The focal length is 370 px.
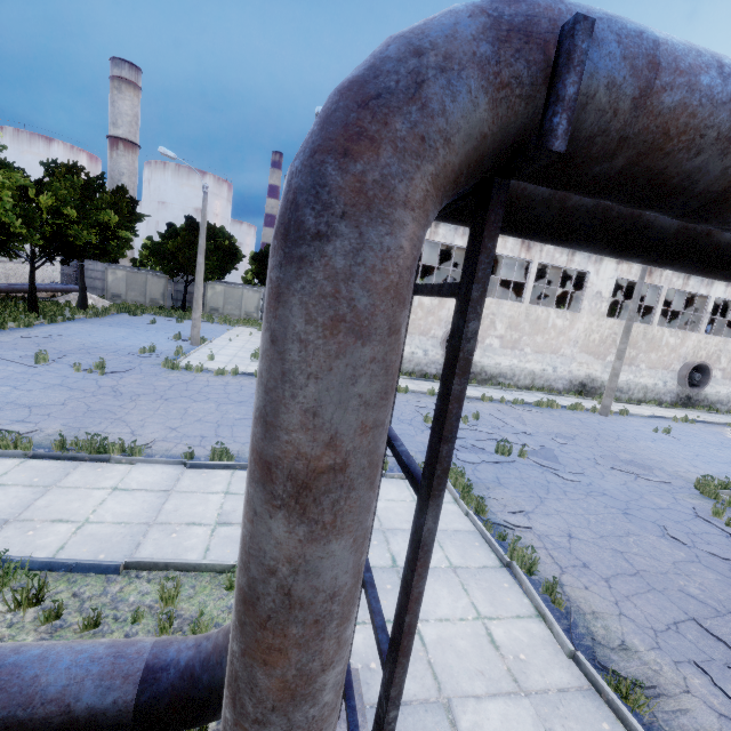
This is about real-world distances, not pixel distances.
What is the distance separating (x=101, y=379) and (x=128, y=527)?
29.9 ft

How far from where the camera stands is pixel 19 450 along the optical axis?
740 centimetres

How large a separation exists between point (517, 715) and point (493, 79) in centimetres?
567

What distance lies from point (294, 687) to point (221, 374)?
51.2ft

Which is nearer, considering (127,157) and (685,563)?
(685,563)

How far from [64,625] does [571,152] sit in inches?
252

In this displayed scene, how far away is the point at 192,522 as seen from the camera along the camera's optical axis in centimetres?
630

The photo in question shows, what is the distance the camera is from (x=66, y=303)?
28.4 m

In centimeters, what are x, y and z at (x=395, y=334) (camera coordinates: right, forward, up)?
(11, 138, 12)

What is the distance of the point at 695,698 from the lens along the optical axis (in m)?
4.54

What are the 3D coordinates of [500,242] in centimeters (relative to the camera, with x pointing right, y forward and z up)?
(796, 2148, 722)

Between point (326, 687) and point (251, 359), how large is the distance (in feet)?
62.3

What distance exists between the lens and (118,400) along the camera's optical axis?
1126cm

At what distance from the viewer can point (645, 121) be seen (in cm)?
133

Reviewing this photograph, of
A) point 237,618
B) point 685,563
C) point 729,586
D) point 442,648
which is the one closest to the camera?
point 237,618

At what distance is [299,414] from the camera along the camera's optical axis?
1314 mm

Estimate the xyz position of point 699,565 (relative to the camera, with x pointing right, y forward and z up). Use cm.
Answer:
(673, 736, -404)

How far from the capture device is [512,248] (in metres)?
21.7

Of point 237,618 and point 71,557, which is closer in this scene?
point 237,618

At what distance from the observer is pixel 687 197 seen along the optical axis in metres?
1.58

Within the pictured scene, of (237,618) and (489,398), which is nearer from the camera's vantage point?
(237,618)

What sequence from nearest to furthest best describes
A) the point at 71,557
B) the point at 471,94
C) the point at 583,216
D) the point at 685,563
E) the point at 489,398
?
the point at 471,94, the point at 583,216, the point at 71,557, the point at 685,563, the point at 489,398

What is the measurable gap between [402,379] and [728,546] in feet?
47.6
